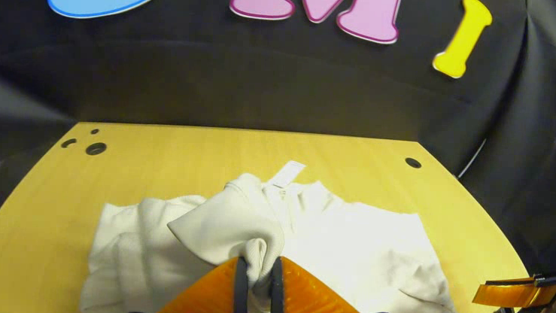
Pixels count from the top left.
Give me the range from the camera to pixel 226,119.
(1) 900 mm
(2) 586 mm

2

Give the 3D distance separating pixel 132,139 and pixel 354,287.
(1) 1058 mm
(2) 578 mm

2

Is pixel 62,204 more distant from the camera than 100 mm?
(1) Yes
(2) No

1

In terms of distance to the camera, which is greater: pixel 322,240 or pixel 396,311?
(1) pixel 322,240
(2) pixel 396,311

1

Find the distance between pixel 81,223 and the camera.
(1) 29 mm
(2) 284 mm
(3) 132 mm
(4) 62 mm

2

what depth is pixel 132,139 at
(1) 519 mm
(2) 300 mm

1

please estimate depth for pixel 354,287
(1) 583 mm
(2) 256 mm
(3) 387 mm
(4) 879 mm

2

